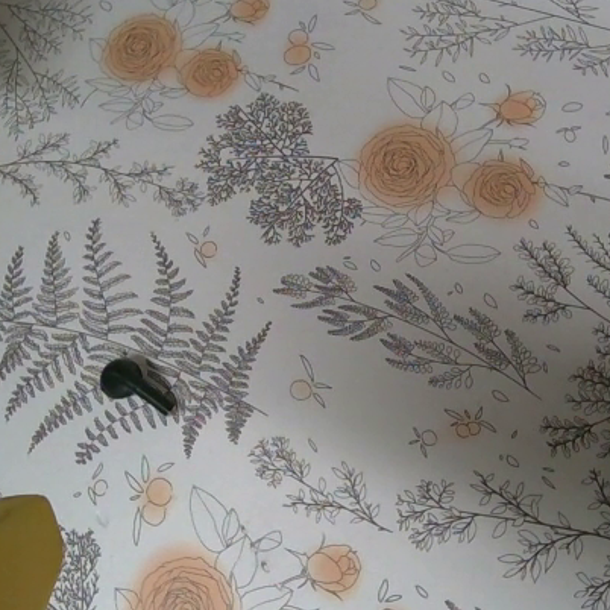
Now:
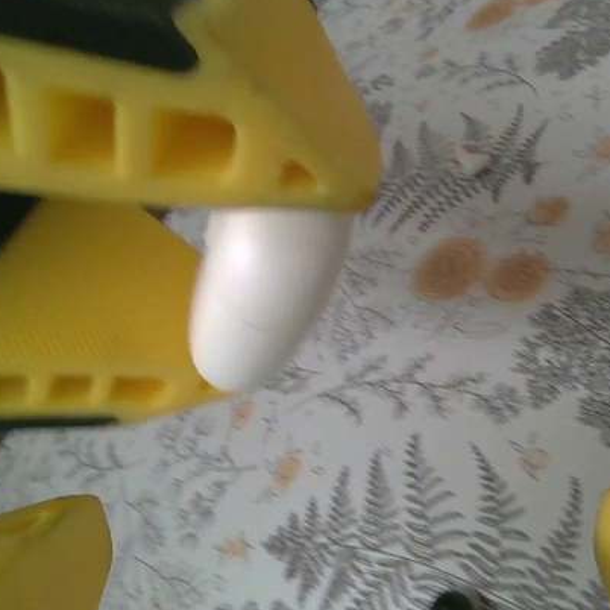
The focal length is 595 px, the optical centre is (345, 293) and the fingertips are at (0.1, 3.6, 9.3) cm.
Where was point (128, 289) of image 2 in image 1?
out of view
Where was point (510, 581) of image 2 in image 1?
[175, 350]
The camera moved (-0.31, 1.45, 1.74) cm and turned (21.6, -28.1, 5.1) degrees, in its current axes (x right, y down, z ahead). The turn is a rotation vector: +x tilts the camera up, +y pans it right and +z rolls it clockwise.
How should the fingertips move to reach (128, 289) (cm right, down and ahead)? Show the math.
Same point in image 1: out of view, so can't triangulate
Estimated depth ~ 11.5 cm
Right of the camera = (x - centre x) * depth / focal length = (128 - 345) * 11.5 / 595 = -4.2 cm
Down from the camera = (y - centre y) * depth / focal length = (289 - 293) * 11.5 / 595 = -0.1 cm
Offset = (right, down, depth) - fingertips = (-4.2, -0.1, 11.5) - (0.1, 3.6, 9.3) = (-4.3, -3.7, 2.2) cm
Would closing now pinch that exact spot? no
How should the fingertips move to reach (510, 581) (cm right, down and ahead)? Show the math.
Same point in image 1: (175, 350)
Lens distortion: small, but there's too little parallax to triangulate reliably
Estimated depth ~ 20.4 cm
Right of the camera = (x - centre x) * depth / focal length = (510 - 345) * 20.4 / 595 = 5.7 cm
Down from the camera = (y - centre y) * depth / focal length = (581 - 293) * 20.4 / 595 = 9.9 cm
Offset = (right, down, depth) - fingertips = (5.7, 9.9, 20.4) - (0.1, 3.6, 9.3) = (5.6, 6.3, 11.1) cm
Would closing now pinch that exact spot? no
